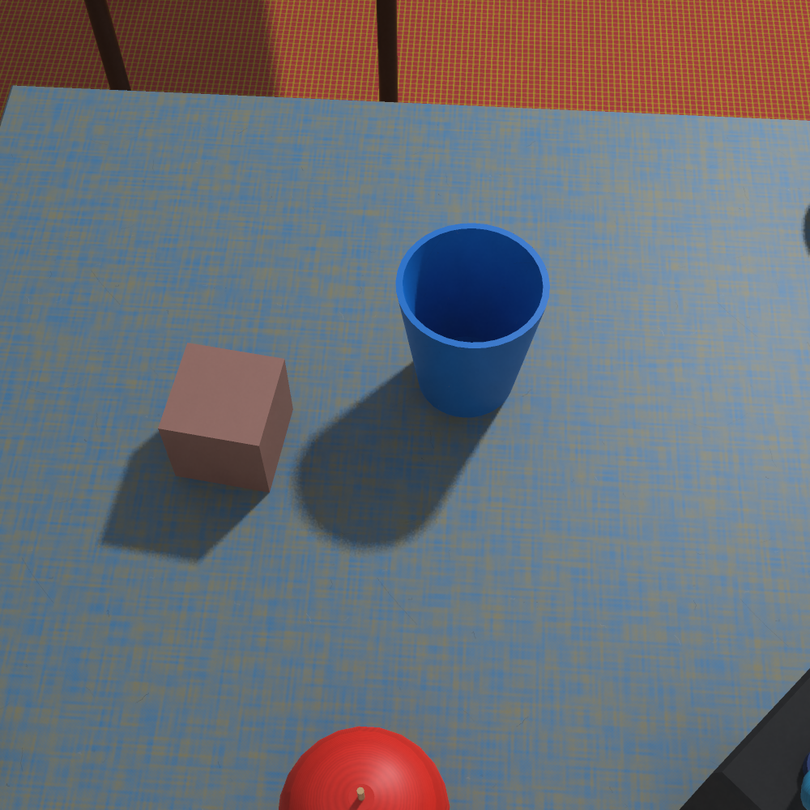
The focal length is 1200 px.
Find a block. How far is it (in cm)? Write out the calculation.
Pixel: (227, 417)
Endpoints: (214, 482), (237, 351)
Apparent span = sqrt((237 - 214)^2 + (482 - 351)^2) = 133 px
Actual span: about 6.3 cm
Distance from the camera = focal length * actual span / apparent span = 1200 * 6.3 / 133 = 56.8 cm
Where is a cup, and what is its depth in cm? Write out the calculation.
Pixel: (471, 306)
Endpoints: (426, 398), (497, 226)
Apparent span = sqrt((497 - 426)^2 + (398 - 226)^2) = 186 px
Actual span: about 8.9 cm
Distance from the camera = focal length * actual span / apparent span = 1200 * 8.9 / 186 = 57.4 cm
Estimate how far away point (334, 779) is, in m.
0.436
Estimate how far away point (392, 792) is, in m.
0.433
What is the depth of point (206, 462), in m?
0.544
